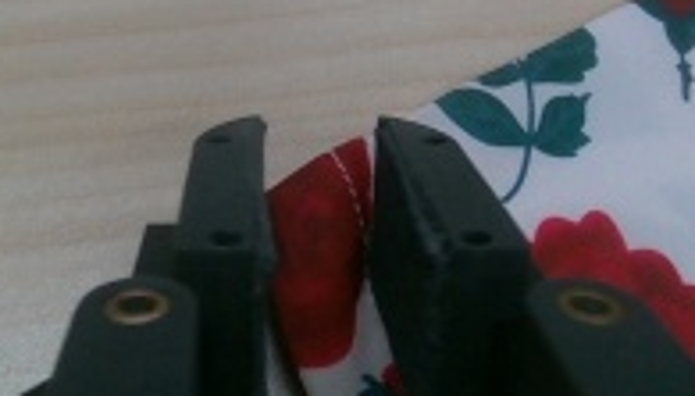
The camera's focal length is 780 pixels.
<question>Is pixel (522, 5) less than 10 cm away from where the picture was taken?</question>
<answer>no</answer>
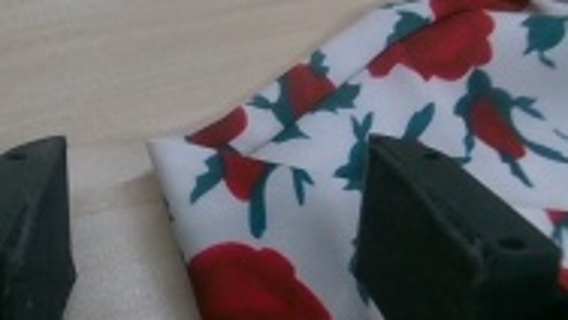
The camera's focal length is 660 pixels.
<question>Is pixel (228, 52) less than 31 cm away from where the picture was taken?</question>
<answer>yes</answer>
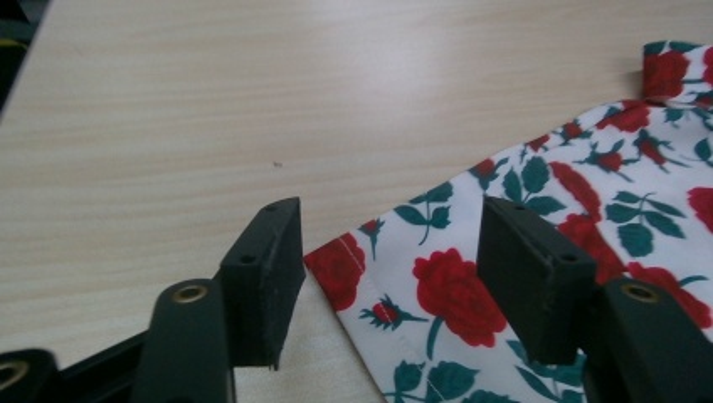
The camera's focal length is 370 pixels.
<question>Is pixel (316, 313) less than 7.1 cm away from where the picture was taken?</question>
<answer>no</answer>
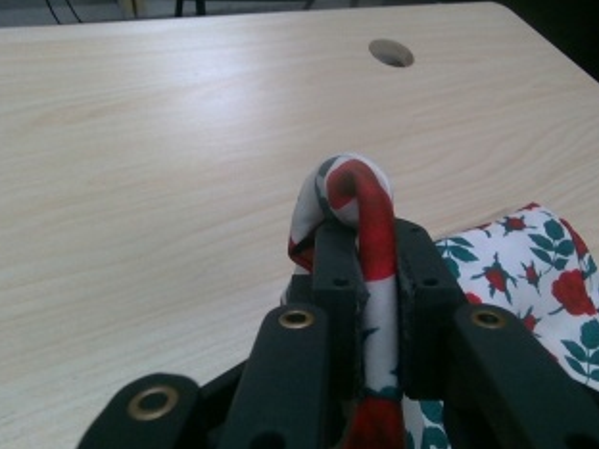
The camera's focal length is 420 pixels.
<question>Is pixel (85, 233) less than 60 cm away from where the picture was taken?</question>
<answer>yes</answer>
